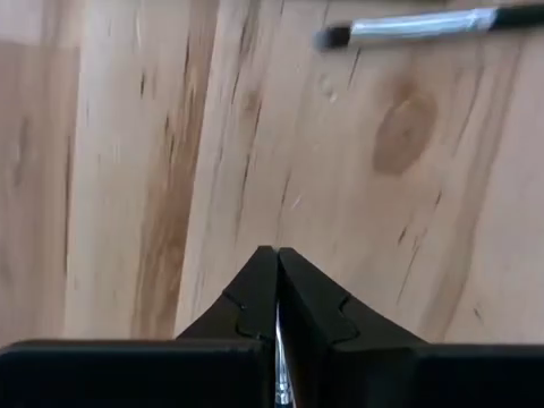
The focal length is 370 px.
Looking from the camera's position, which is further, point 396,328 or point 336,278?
point 336,278

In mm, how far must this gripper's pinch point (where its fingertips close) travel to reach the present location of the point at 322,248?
27

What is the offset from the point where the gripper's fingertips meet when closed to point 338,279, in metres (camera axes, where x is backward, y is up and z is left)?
(-0.023, -0.007, -0.022)

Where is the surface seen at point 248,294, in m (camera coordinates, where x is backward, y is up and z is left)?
(-0.074, -0.018, 0.005)

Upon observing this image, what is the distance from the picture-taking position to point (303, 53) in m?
0.118

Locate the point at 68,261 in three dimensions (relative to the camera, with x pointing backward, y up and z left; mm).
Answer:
(-131, -22, 76)

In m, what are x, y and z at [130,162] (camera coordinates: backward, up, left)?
(-0.125, 0.014, 0.049)

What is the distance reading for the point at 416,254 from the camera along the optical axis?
13.1 centimetres

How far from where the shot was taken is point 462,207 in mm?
128

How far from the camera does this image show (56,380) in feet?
0.108

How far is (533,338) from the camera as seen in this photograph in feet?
0.449

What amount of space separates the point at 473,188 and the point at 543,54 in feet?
0.146

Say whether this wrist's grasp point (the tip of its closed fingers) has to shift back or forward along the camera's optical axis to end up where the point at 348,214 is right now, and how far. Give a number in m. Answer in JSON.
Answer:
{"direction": "forward", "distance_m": 0.018}

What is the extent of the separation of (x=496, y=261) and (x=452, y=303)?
0.021 metres

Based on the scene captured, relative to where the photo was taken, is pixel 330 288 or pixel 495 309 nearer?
pixel 330 288

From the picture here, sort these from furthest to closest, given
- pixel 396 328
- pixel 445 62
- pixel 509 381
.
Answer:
1. pixel 445 62
2. pixel 396 328
3. pixel 509 381

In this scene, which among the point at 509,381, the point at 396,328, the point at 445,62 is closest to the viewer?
the point at 509,381

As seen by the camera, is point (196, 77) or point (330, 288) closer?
point (330, 288)

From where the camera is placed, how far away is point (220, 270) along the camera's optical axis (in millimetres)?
132

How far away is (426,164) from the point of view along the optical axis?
125 millimetres

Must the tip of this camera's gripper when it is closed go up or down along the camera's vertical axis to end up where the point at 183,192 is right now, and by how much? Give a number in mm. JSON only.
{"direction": "up", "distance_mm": 24}

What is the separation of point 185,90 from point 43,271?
87mm

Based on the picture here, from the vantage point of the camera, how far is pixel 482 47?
118 millimetres

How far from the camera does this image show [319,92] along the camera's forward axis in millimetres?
121

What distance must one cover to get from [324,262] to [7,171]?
119 millimetres

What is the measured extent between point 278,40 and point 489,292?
11.2 cm

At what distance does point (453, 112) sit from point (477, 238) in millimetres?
43
